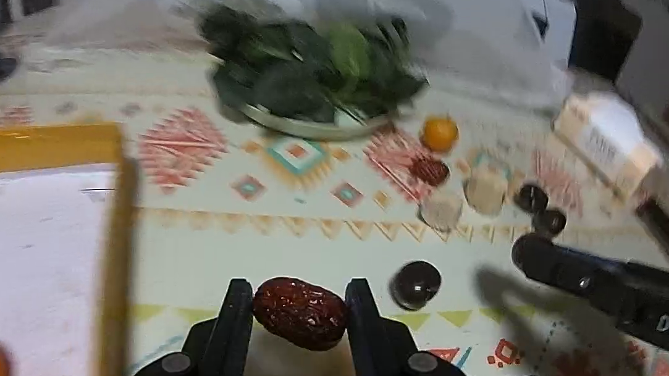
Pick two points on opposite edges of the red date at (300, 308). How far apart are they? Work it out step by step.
Real span ≈ 2.0 cm
Edges: (289, 343), (309, 283)
Span in the image = √((309 − 289)² + (343 − 283)²) = 63 px
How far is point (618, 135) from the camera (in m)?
0.329
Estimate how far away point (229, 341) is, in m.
0.087
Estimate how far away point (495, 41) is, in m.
0.415
